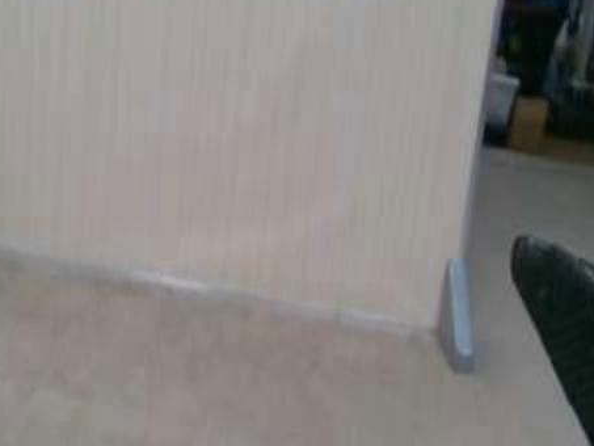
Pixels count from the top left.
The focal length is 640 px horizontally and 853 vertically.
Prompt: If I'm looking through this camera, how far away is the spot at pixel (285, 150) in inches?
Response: About 46.9 inches

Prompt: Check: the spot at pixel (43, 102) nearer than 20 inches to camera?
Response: No

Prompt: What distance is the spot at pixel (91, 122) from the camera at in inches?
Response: About 46.0 inches

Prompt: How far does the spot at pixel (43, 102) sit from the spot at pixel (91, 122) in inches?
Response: About 3.8 inches

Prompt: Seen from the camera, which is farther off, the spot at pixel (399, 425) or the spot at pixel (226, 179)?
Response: The spot at pixel (226, 179)

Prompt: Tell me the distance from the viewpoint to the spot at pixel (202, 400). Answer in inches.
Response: About 34.0 inches

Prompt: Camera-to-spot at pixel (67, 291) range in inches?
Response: About 43.4 inches

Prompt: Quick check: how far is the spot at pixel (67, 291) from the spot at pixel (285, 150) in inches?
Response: About 17.5 inches

